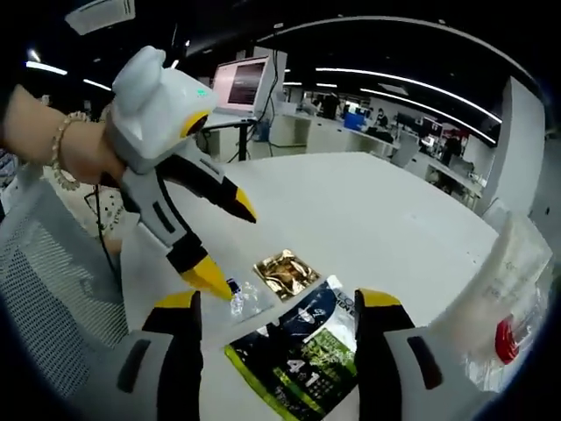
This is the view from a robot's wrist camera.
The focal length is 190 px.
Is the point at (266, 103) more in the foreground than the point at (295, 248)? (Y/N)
N
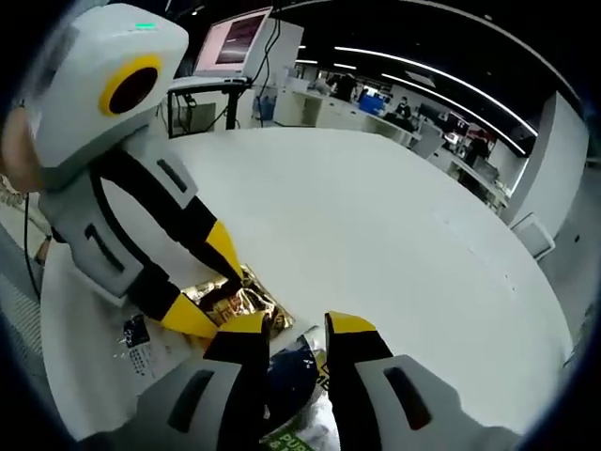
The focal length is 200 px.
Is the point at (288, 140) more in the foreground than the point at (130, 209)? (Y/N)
N
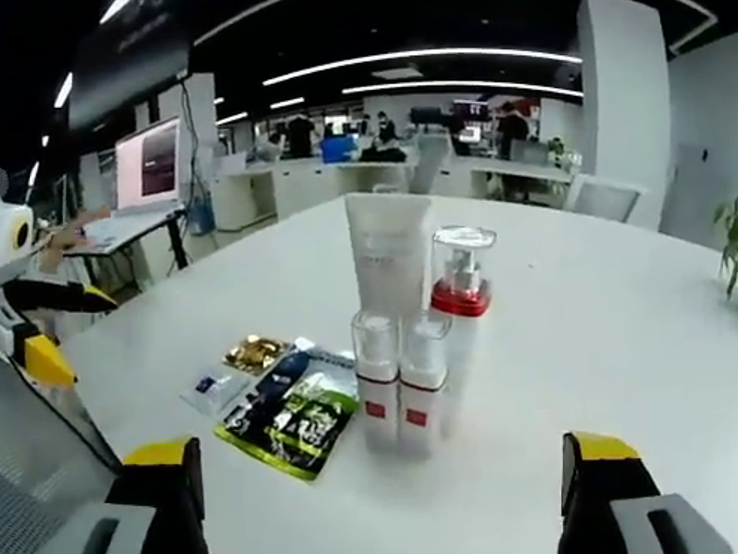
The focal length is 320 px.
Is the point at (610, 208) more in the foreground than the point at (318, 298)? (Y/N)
N
